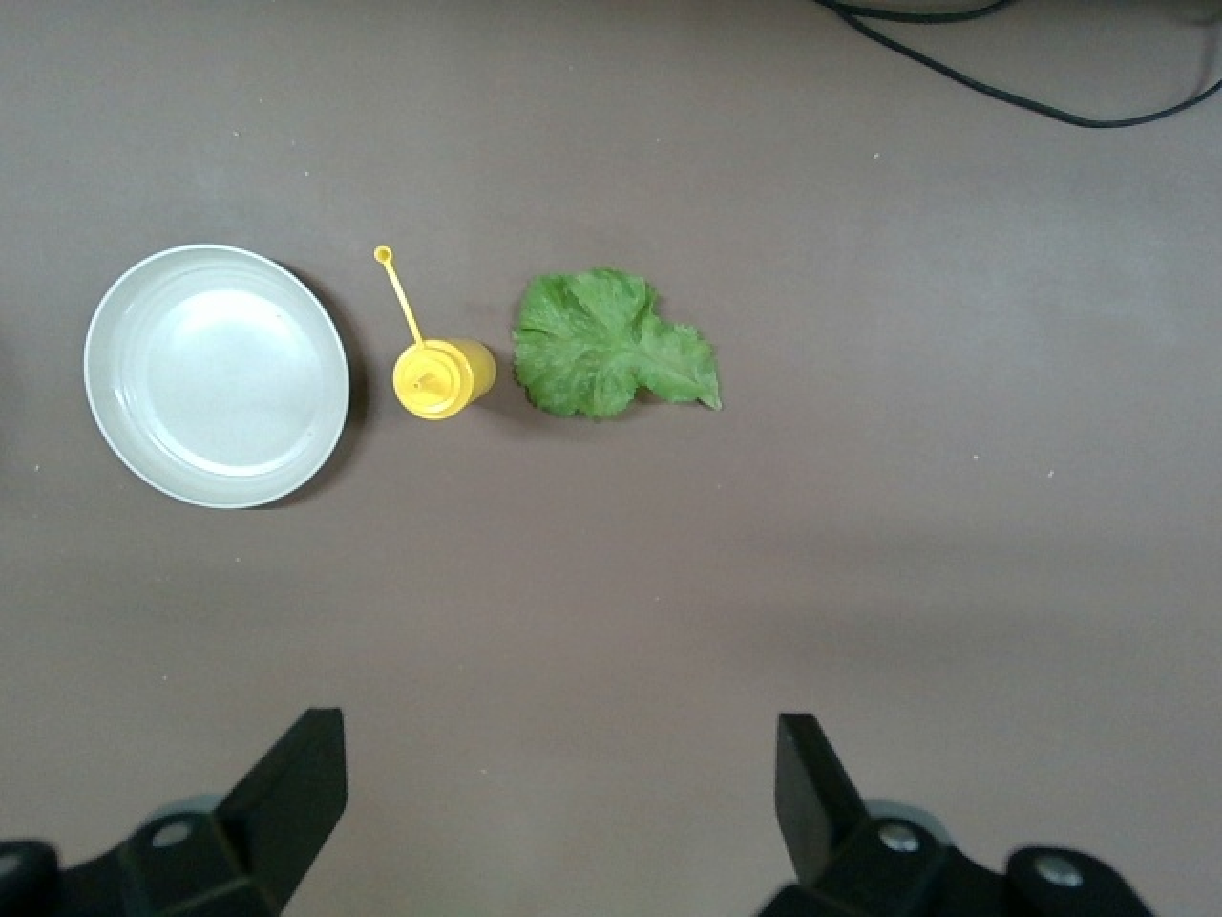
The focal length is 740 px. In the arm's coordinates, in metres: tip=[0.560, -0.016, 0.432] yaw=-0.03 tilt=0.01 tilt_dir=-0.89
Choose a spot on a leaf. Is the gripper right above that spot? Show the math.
Leaf: at (592, 339)
Spot straight below the gripper: (593, 469)
Offset right in the picture ≈ 0.002 m
Offset up in the picture ≈ 0.102 m
Picture right, in the arm's axes = (cos(yaw), sin(yaw)) = (cos(-0.03), sin(-0.03)) = (1.000, -0.030)
Picture up, in the arm's axes = (-sin(yaw), cos(yaw)) = (0.030, 1.000)
Move = offset right × picture right + offset up × picture up = 0.002 × (1.000, -0.030) + 0.102 × (0.030, 1.000) = (0.005, 0.102) m
New position = tip + move = (0.560, -0.016) + (0.005, 0.102) = (0.565, 0.086) m
Distance to move = √(0.005² + 0.102²) = 0.102 m
Lined up (within 0.02 m)? 0.102 ≥ 0.02, so no
